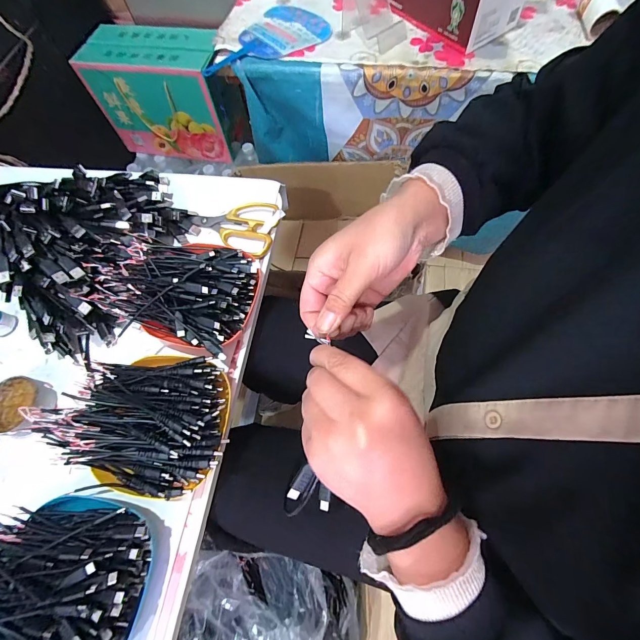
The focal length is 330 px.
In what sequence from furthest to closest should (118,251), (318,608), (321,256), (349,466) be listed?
1. (318,608)
2. (118,251)
3. (321,256)
4. (349,466)

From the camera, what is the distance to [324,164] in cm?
74.6

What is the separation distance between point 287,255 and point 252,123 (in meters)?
0.303

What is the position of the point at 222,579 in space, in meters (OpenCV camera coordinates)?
(-0.148, 0.394, 0.498)

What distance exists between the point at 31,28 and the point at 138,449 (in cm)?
90.3

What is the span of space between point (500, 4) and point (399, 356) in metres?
0.585

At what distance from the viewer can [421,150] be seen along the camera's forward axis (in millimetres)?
301

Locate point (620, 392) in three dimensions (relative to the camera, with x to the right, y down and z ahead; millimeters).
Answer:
(161, 39, 177)

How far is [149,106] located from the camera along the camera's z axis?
79.9 cm

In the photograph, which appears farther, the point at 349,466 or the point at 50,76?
the point at 50,76

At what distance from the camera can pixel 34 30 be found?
67.4cm

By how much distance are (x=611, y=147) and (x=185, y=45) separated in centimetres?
89.5

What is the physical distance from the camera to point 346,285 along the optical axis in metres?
0.246

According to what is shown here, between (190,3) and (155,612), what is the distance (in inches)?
43.69

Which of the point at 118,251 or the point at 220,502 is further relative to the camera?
the point at 118,251

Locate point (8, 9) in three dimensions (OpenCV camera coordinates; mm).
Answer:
(-594, -592, 626)

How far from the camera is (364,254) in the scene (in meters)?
0.241

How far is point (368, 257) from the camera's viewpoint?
0.242 m

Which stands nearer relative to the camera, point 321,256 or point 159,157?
point 321,256

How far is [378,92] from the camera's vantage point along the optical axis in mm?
597

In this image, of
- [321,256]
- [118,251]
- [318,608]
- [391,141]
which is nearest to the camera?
[321,256]

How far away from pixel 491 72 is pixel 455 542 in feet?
2.237

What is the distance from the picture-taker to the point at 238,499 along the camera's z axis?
0.364 meters
